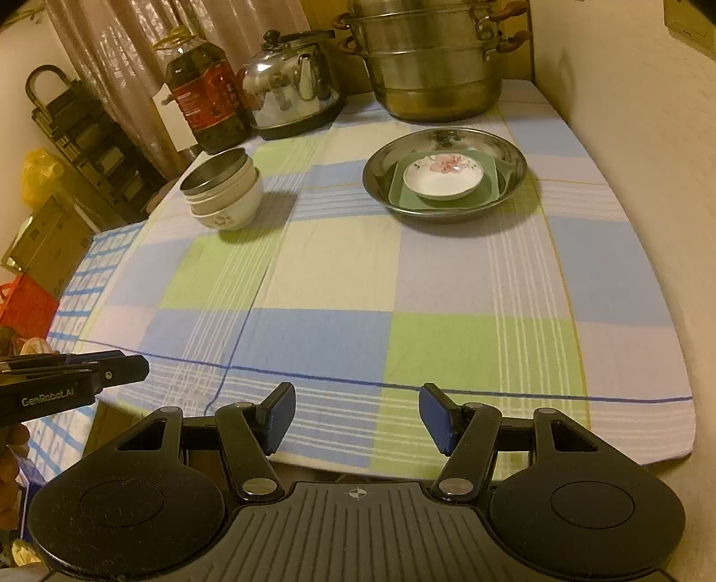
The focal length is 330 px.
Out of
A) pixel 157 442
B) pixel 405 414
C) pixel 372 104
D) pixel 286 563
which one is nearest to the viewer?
pixel 286 563

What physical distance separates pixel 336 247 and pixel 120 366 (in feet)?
0.897

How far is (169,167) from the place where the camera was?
203.3 cm

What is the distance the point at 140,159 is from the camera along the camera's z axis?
195.7 cm

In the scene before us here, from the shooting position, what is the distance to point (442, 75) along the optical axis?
44.0 centimetres

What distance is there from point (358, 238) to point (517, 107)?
45.6 centimetres

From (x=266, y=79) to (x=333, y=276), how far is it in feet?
1.649

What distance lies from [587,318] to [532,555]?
0.959 feet

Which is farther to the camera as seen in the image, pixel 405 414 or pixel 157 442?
pixel 405 414

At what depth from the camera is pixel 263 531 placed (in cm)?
4.4

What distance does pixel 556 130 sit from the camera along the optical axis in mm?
441

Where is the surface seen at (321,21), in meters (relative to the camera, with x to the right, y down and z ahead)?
(-0.076, -0.667, 0.564)

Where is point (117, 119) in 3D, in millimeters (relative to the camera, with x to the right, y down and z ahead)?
(-1694, -1341, 1646)

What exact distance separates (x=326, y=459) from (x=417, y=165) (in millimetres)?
378

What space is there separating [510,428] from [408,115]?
23.37 inches

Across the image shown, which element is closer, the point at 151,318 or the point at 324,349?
the point at 324,349

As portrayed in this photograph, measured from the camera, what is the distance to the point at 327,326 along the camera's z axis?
1.096ft

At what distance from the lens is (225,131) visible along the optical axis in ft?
2.237

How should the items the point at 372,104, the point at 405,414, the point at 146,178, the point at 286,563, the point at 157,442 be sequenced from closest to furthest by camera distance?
the point at 286,563 < the point at 157,442 < the point at 405,414 < the point at 372,104 < the point at 146,178

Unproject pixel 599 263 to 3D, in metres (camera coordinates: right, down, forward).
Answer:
(0.259, -0.046, 0.283)

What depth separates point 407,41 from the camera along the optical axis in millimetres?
408

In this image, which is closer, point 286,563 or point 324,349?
point 286,563

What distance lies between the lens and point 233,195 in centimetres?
42.4
